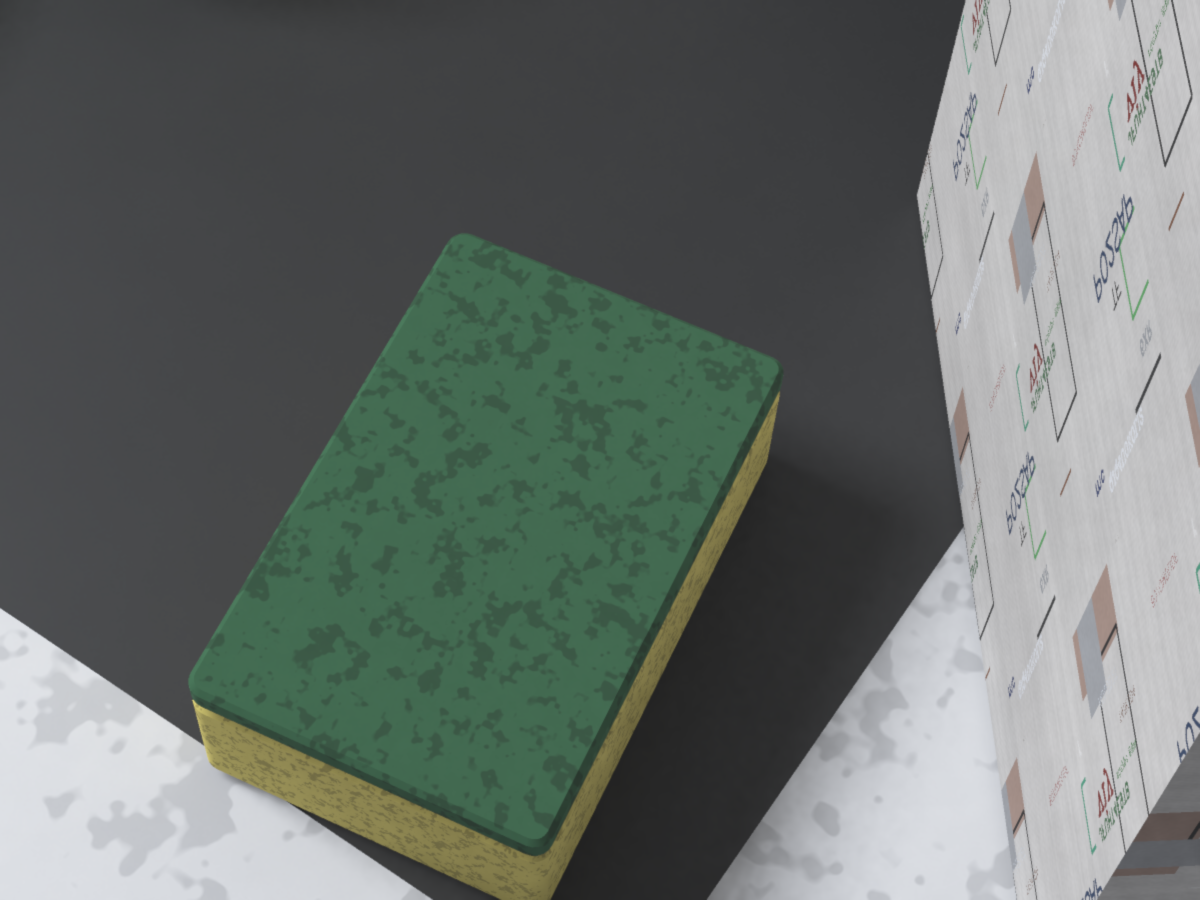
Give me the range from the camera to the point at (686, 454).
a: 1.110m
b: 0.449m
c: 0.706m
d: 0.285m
b
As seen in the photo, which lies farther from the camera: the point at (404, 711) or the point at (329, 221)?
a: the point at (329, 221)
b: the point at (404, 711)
a
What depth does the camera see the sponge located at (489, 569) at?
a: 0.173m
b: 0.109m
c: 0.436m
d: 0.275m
c
